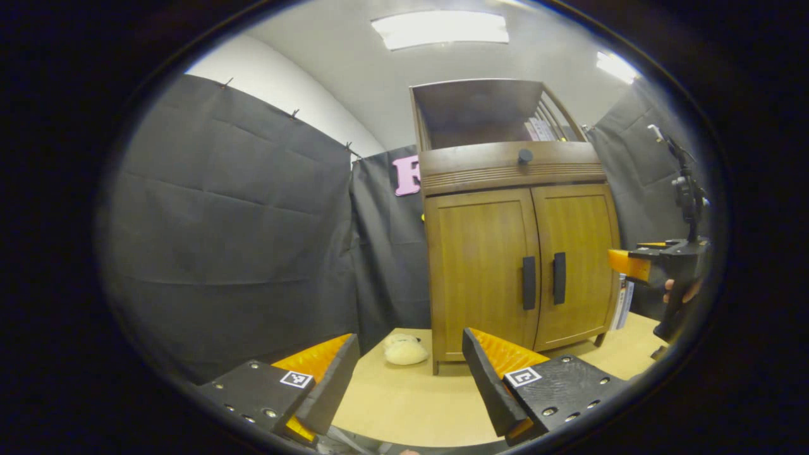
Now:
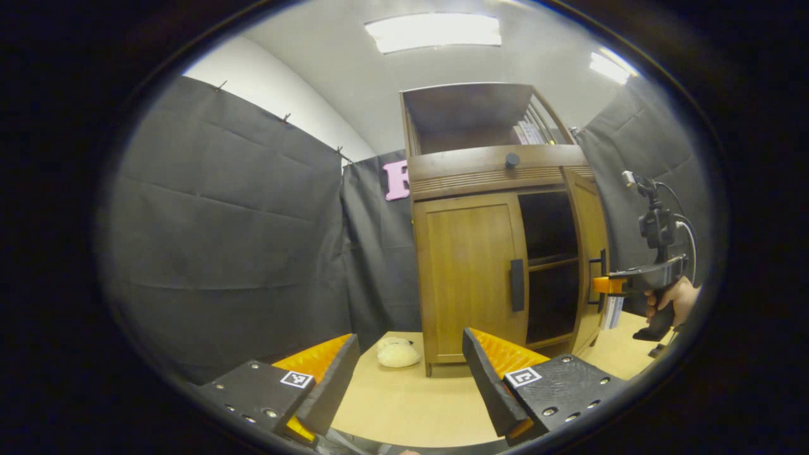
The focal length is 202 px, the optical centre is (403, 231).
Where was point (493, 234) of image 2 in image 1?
[505, 230]
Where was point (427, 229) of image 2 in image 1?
[439, 225]
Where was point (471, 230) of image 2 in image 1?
[483, 226]
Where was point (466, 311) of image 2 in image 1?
[476, 309]
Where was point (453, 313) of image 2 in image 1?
[462, 310]
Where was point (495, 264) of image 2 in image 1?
[506, 261]
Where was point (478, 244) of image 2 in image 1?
[489, 240]
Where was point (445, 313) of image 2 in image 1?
[454, 311]
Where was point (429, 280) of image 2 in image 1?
[439, 277]
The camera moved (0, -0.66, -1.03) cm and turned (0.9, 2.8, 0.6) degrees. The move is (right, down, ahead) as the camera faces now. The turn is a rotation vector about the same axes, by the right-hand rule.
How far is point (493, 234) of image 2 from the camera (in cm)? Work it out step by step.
Same point in image 1: (505, 230)
Lens distortion: too large to triangulate
Depth by eye ≈ 43.1 cm
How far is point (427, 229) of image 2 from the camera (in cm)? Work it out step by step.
Same point in image 1: (439, 225)
Lens distortion: small
Without the rotation = (439, 225) rotated by (-0.9, -2.8, -0.6) degrees = (429, 228)
Parallax in x = 429 − 427 = 2 px, too small to triangulate
Depth by eye ≈ 45.2 cm
